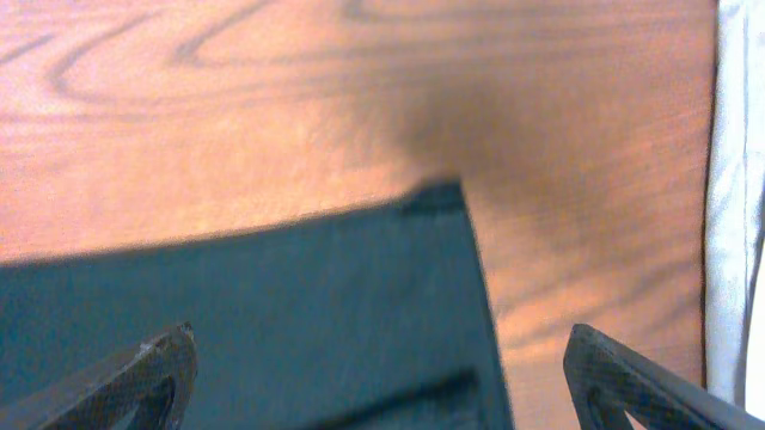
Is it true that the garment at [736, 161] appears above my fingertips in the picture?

yes

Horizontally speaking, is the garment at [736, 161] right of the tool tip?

yes

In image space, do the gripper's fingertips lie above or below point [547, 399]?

above

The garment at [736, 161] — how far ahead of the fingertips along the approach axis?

around 6.2 inches

